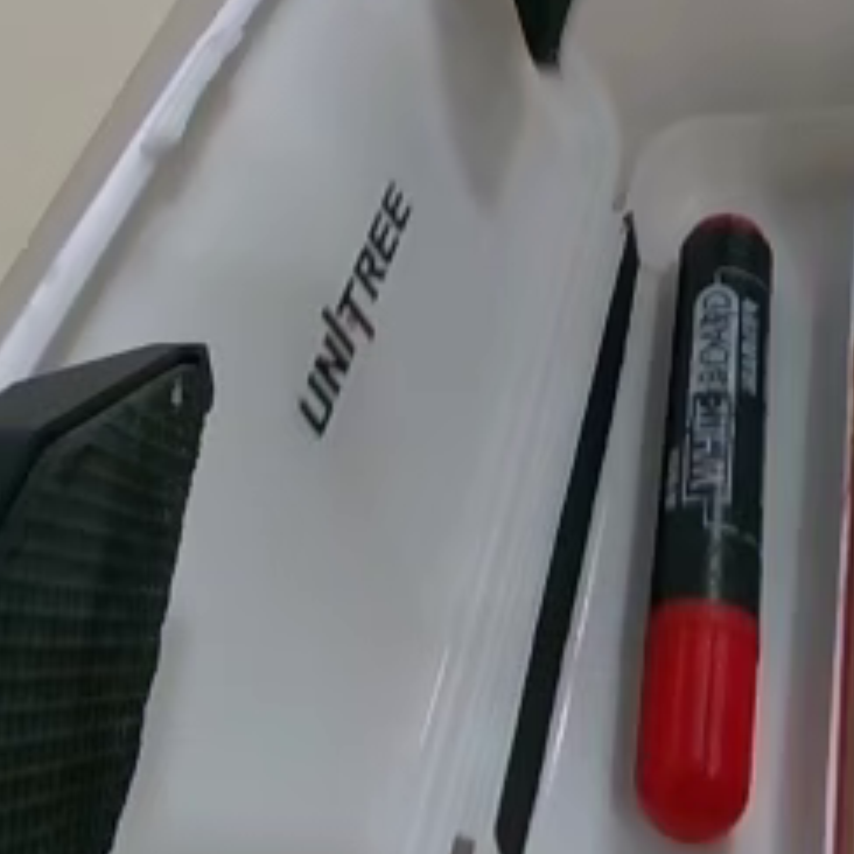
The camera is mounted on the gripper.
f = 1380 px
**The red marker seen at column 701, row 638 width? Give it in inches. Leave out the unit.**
0.6

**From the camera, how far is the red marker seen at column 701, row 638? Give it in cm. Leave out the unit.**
20.4

